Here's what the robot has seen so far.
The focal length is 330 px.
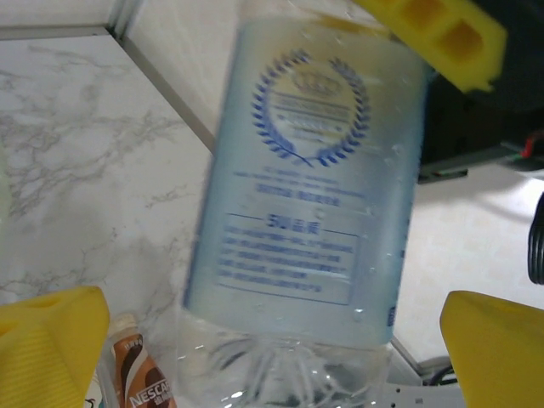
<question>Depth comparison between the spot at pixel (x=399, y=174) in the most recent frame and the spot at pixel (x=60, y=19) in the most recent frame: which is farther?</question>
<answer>the spot at pixel (x=60, y=19) in the most recent frame</answer>
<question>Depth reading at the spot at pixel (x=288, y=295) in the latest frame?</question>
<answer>3.1 inches</answer>
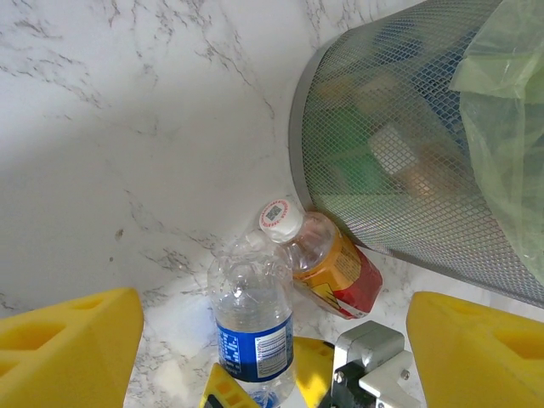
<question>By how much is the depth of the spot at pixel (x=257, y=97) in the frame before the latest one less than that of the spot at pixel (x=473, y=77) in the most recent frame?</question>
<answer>3.0 inches</answer>
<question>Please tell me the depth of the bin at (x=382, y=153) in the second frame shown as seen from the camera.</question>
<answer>8.5 inches</answer>
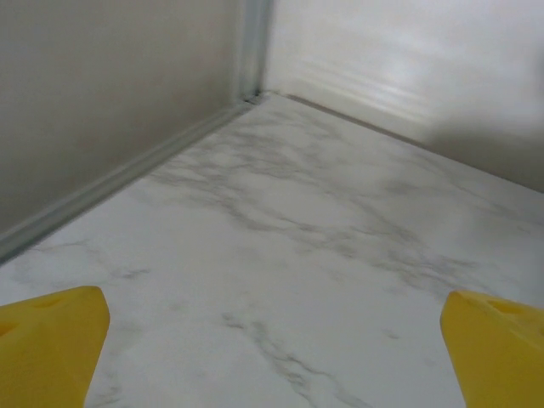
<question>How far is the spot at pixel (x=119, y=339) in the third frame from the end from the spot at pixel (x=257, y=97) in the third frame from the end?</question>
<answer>15.5 inches</answer>
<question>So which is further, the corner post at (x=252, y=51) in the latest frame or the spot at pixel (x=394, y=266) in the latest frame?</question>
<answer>the corner post at (x=252, y=51) in the latest frame</answer>
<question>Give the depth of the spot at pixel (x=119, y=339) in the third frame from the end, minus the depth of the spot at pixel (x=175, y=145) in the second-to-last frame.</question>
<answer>6.2 inches</answer>
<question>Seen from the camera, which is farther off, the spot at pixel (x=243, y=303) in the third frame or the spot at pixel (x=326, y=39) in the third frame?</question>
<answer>the spot at pixel (x=326, y=39) in the third frame</answer>
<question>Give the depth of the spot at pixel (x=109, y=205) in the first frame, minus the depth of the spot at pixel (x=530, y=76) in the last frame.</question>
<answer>5.1 inches</answer>
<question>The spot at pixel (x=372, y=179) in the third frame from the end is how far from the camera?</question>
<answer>3.2 inches</answer>
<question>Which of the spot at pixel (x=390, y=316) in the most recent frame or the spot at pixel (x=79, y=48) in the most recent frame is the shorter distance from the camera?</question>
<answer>the spot at pixel (x=390, y=316) in the most recent frame</answer>
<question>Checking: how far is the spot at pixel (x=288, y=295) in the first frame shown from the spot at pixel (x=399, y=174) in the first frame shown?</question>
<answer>1.6 inches</answer>
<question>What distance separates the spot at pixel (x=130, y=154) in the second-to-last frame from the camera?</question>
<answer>8.1 inches</answer>
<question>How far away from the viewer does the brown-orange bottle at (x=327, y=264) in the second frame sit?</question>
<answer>9.9 inches</answer>
